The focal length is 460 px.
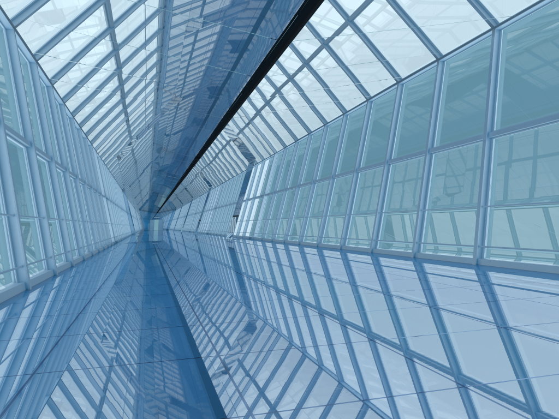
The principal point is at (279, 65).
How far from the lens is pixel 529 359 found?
2.53 meters

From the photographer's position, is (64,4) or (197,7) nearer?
(197,7)

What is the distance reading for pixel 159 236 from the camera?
36.4 metres

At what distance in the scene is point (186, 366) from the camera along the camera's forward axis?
2564mm

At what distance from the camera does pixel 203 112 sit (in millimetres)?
12621

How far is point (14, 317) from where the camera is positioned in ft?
13.7

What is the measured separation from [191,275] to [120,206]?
18.0m

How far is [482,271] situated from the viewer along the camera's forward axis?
6794 mm

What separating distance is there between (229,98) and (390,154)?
15.4 feet

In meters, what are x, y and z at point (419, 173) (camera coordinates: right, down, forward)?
(11.69, 8.99, 38.59)

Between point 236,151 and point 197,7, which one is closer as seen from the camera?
point 197,7

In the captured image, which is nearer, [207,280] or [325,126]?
[207,280]

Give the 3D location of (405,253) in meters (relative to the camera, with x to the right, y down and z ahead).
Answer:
(2.73, 4.08, 9.99)

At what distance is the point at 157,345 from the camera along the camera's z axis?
10.0 feet

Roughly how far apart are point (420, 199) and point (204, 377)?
8.53 m

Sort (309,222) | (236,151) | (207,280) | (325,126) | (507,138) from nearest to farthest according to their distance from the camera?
(207,280)
(325,126)
(236,151)
(309,222)
(507,138)

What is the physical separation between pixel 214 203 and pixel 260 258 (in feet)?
112

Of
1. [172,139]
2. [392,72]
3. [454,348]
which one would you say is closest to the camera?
[454,348]

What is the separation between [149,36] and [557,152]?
165 feet

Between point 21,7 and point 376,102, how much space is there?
35956 millimetres

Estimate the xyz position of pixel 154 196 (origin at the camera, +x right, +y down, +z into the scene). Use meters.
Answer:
(-13.22, 13.85, 48.99)

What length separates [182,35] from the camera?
796 cm

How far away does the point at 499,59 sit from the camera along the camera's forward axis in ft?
30.5
